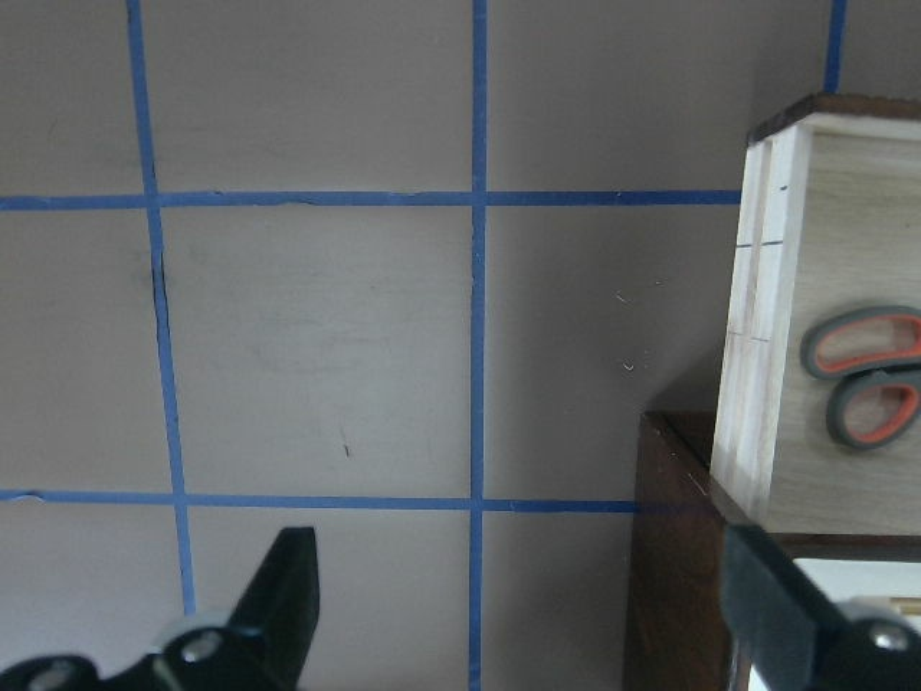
How far are the fingers' ends from the scissors seen at [868, 349]?
[1] 294 mm
[2] 161 mm
[3] 540 mm
1
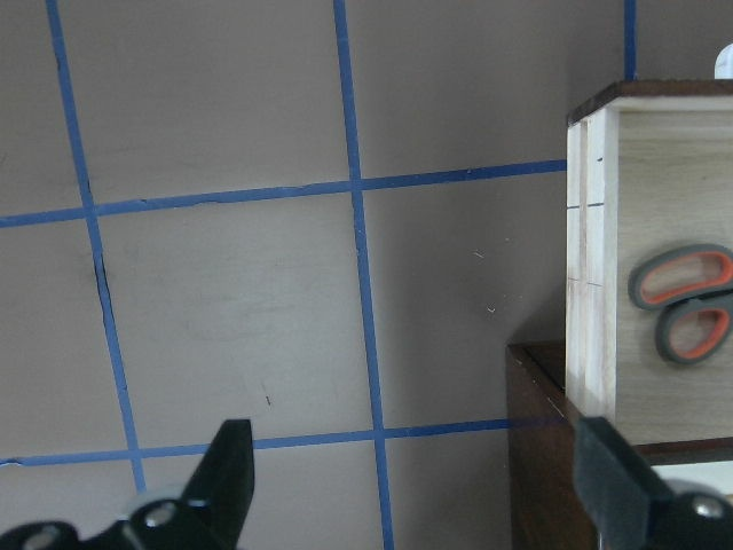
How far are the fingers' ends from the scissors seen at [685, 281]?
[1] 279 mm
[2] 571 mm
1
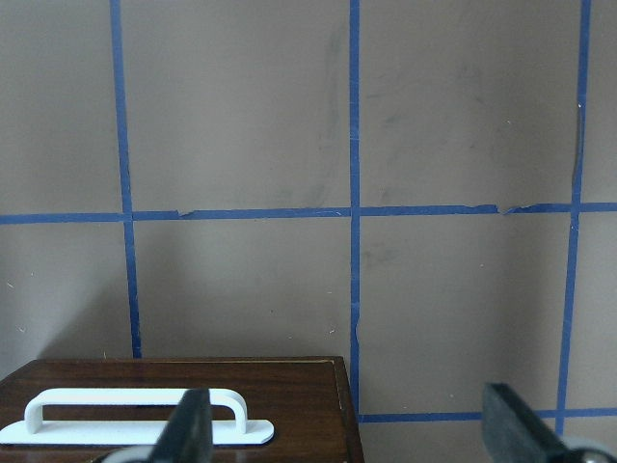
How far are the fingers' ends from the handle seen at [63, 395]?
[1] 285 mm
[2] 613 mm
1
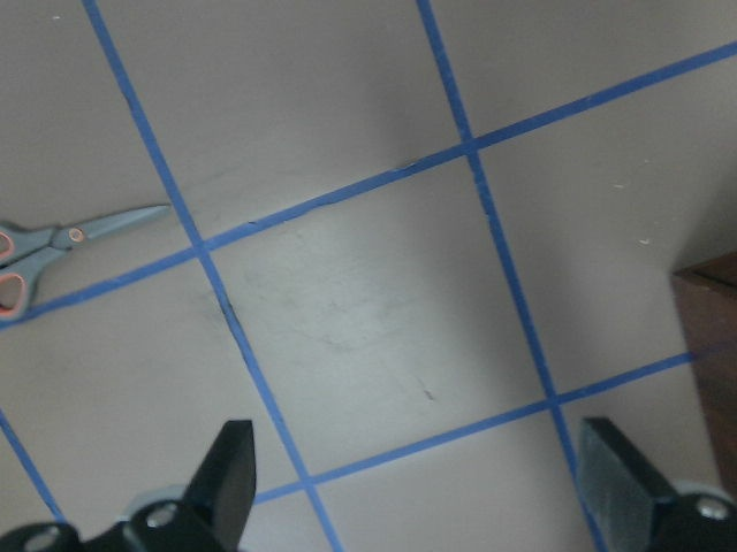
How far are the fingers' ends from the scissors seen at [27, 250]?
[1] 292 mm
[2] 201 mm
[3] 138 mm
[4] 425 mm
4
